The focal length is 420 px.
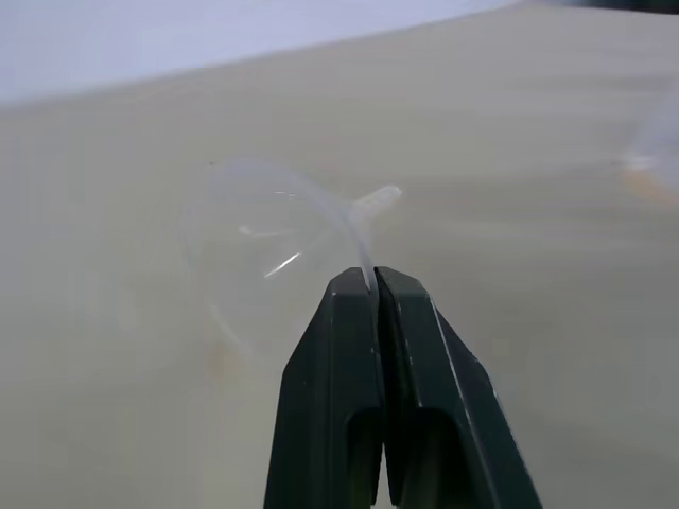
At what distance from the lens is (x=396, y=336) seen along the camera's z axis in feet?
0.22

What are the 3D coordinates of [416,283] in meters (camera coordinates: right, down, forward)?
(0.015, 0.005, 0.082)

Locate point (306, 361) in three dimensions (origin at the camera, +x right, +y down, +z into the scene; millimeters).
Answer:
(-5, 17, 66)

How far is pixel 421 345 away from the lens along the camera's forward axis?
6.5cm

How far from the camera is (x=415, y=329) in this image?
68 mm

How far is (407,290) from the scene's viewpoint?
0.256 ft

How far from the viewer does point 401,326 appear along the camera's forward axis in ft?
0.22

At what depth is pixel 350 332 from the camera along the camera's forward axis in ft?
0.22

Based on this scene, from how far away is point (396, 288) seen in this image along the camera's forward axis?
0.08m

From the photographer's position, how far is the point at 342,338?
2.61 inches

